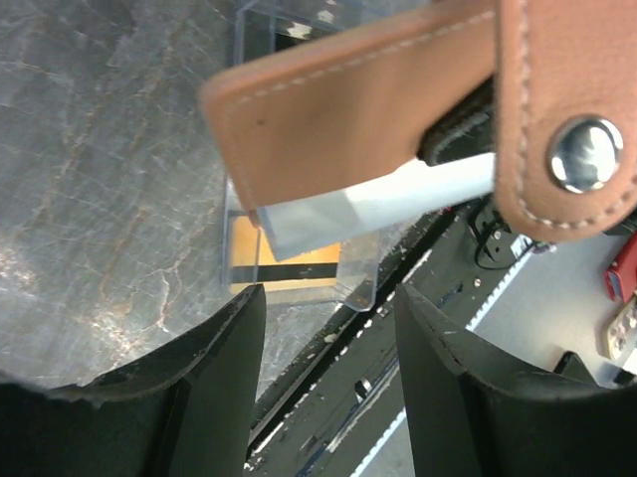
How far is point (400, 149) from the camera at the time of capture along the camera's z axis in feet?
0.34

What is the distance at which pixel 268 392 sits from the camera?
14.20 inches

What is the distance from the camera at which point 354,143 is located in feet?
0.30

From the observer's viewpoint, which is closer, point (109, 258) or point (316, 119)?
point (316, 119)

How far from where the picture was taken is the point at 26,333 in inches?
10.28

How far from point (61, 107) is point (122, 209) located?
6.5 cm

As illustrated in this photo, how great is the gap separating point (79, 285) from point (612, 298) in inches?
27.55

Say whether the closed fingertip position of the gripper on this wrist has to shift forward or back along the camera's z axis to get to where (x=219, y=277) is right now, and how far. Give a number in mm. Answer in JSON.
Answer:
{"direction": "forward", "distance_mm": 166}

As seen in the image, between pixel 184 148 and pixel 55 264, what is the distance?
104 millimetres

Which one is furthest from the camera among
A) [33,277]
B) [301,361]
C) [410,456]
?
[410,456]

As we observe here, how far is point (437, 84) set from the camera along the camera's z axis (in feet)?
0.27

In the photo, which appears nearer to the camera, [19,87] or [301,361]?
[19,87]

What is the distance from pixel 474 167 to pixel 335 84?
0.08m

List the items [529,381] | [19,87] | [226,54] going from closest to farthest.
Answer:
[529,381] → [19,87] → [226,54]

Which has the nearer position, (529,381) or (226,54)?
(529,381)

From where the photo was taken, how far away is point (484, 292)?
0.47m

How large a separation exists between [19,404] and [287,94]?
0.05m

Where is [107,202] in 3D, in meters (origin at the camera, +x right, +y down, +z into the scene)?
(-0.128, -0.022, 0.268)

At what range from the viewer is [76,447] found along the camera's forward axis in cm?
4.6

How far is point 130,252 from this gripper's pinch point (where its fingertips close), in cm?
18.1

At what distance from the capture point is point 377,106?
0.08m

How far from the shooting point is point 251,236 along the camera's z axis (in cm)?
30.5

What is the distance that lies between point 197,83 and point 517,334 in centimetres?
46.1

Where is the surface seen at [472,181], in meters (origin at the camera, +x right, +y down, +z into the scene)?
(0.049, -0.018, 0.135)

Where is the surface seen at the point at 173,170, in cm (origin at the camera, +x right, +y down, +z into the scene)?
(-9.3, -4.4, 28.3)

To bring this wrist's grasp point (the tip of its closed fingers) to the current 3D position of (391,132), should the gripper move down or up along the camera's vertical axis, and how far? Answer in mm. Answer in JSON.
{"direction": "up", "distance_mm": 42}

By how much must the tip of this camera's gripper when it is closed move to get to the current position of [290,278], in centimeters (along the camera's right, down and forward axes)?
(-2.5, 1.1, 17.8)
